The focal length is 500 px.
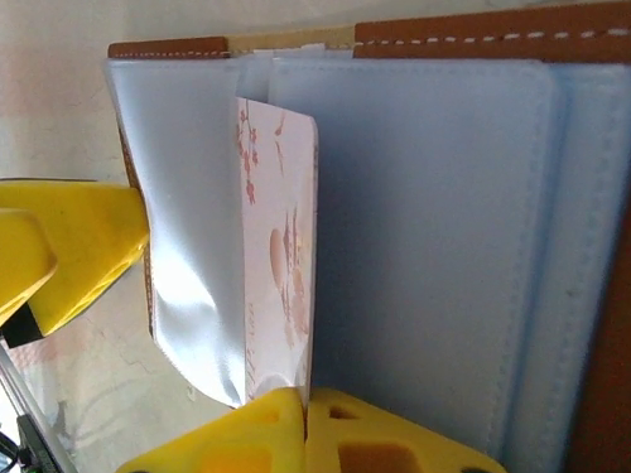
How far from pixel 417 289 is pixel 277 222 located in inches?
1.21

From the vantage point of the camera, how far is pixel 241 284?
4.89 inches

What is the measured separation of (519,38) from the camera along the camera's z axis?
6.7cm

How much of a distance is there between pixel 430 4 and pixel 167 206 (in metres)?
0.094

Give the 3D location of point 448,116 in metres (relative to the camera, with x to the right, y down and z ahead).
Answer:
(0.019, -0.018, 0.073)

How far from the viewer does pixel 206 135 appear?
0.122 m

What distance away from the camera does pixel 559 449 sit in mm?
73

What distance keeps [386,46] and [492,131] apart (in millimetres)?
25

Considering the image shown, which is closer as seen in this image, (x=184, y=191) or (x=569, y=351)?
(x=569, y=351)

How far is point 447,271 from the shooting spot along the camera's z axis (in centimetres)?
7.9

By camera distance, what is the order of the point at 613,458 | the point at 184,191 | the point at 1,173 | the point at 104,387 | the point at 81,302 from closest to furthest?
the point at 613,458 → the point at 184,191 → the point at 81,302 → the point at 104,387 → the point at 1,173

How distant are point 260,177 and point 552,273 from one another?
0.058 meters

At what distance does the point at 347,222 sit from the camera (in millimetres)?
92

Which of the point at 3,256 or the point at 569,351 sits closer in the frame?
the point at 569,351

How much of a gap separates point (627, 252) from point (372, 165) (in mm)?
39

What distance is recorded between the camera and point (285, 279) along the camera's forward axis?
0.319 ft

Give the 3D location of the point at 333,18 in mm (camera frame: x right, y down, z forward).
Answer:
(3, -41, 94)

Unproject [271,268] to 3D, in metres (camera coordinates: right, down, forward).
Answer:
(-0.009, 0.007, 0.104)

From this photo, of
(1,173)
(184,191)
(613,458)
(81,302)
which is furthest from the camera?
(1,173)

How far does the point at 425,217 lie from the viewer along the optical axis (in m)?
0.079

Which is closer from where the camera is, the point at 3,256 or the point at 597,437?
the point at 597,437

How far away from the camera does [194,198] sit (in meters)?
0.133
